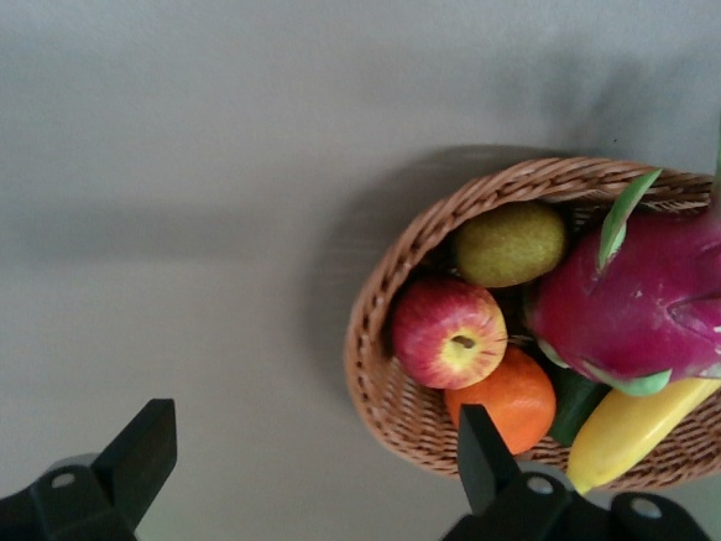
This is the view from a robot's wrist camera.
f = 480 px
**Compute the displacement from the fingertips to the apple in the end-effector frame.**
Right: 0.070 meters, up: 0.000 meters, forward: 0.119 meters.

**Does the end effector have to travel left to line up with the green fruit at pixel (510, 244)? Answer yes or no.**
No.

**How close are the fingertips to the banana, distance-wise?**
Roughly 0.229 meters.

**How far away along the pointing direction is the green fruit at pixel (510, 244) from the gripper fingertips?**
Roughly 0.107 meters.

